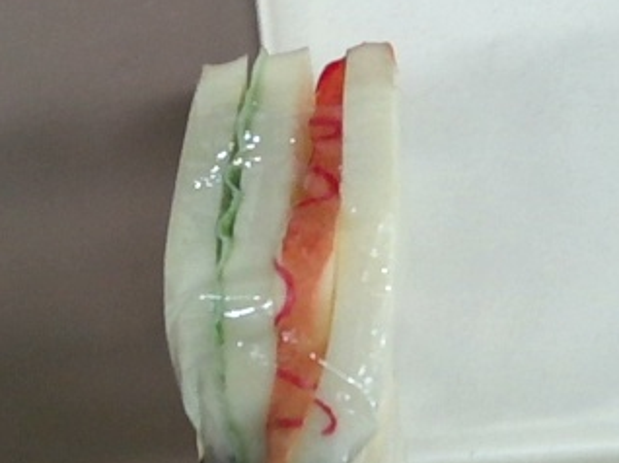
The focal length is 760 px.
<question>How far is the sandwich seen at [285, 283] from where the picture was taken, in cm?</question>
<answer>14.9 centimetres or so.</answer>
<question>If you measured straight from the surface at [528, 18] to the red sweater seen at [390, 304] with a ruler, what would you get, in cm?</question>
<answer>There isn't a red sweater in this view.</answer>
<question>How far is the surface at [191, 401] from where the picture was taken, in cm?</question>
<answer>Roughly 14.4 centimetres.</answer>
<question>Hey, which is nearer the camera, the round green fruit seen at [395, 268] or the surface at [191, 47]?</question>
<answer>I can't find the round green fruit in this picture.</answer>
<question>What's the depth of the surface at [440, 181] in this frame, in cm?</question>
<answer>It's roughly 28.2 centimetres from the lens.</answer>
